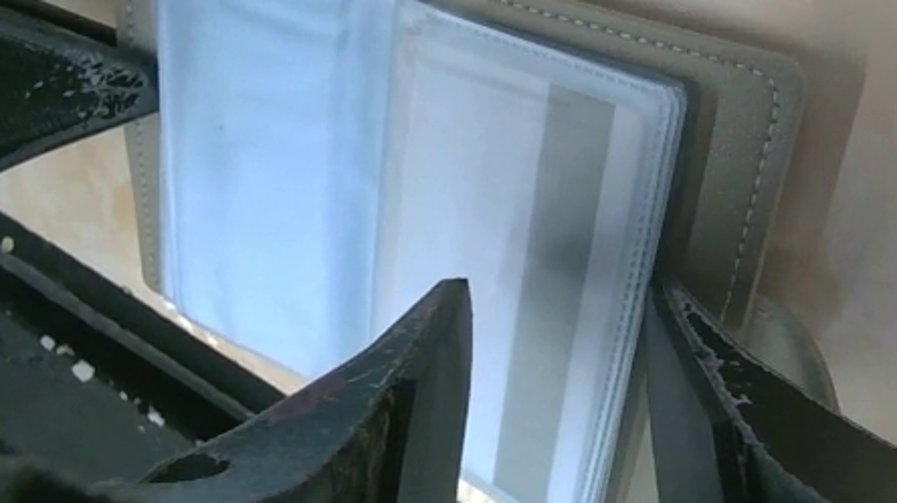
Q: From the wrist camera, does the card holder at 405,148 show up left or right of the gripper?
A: I'd say left.
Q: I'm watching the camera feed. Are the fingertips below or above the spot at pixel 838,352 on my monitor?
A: The fingertips appear above the spot at pixel 838,352 in the picture.
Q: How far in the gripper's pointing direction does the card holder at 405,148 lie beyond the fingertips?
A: 3.4 centimeters.
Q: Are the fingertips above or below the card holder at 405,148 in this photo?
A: The fingertips appear below the card holder at 405,148 in the photo.
